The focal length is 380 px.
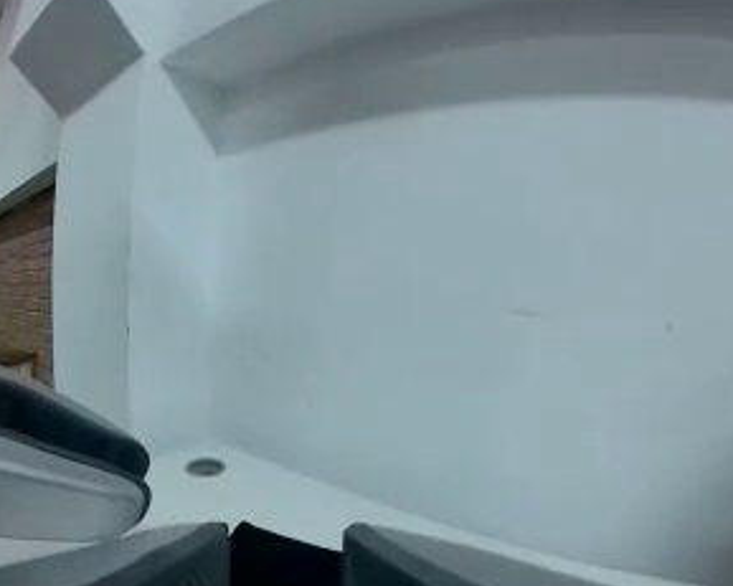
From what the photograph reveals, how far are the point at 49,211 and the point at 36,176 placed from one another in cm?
27.2

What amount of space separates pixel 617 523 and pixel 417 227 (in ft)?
1.609

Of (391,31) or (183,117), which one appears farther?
(183,117)

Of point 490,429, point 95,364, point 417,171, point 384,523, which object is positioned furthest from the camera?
point 95,364

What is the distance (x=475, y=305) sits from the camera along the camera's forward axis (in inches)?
20.68

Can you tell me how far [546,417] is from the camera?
475 millimetres

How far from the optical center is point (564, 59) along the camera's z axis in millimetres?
480

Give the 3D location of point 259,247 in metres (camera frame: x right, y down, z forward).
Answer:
(-0.193, -0.087, 0.684)

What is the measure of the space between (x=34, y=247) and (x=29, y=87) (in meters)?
0.675

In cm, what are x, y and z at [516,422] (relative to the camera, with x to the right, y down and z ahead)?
(20.4, 16.8, 49.0)

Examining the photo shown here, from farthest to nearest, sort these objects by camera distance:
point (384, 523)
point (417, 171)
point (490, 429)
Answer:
point (417, 171) > point (490, 429) > point (384, 523)

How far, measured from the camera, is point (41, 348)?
121.9 cm

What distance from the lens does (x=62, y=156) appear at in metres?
0.744

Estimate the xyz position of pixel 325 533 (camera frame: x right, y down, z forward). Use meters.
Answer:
(-0.041, 0.292, 0.410)

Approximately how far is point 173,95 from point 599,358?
0.824 meters

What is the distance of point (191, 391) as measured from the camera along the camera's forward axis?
2.242 ft

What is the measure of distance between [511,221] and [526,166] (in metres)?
0.078

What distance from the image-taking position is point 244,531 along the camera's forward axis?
378 millimetres

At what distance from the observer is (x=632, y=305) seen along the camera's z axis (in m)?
0.442

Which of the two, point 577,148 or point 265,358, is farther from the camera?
point 265,358

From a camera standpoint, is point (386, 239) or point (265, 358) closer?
point (386, 239)

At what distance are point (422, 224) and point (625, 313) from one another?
0.956 ft

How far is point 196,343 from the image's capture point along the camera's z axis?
0.699 meters
